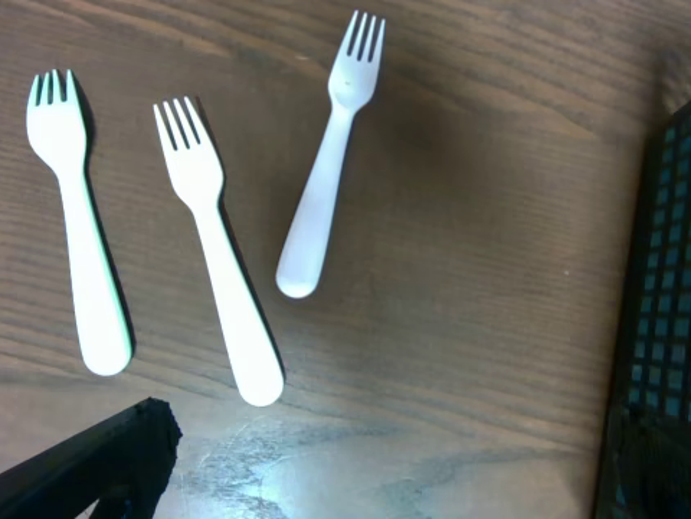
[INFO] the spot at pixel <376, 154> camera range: 26 cm.
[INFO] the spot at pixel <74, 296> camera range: 25 cm.
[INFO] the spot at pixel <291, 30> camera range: 27 cm.
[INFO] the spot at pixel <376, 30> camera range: 27 cm.
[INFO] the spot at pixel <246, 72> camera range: 26 cm.
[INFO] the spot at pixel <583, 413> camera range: 25 cm.
